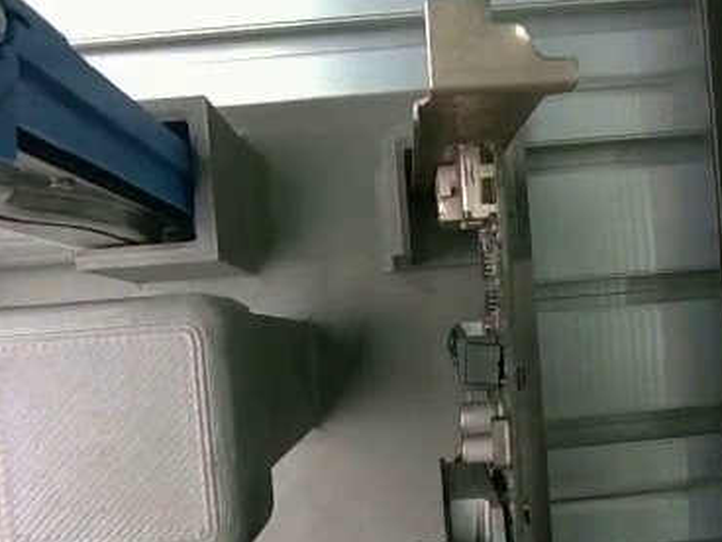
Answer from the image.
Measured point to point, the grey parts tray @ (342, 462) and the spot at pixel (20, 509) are 143 mm apart.
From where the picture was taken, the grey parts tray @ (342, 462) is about 215 mm away.
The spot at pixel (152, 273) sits 200 mm from the camera.
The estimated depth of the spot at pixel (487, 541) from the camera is 136 mm.
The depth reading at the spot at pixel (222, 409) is 79 mm.
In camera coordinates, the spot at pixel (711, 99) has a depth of 205 mm.
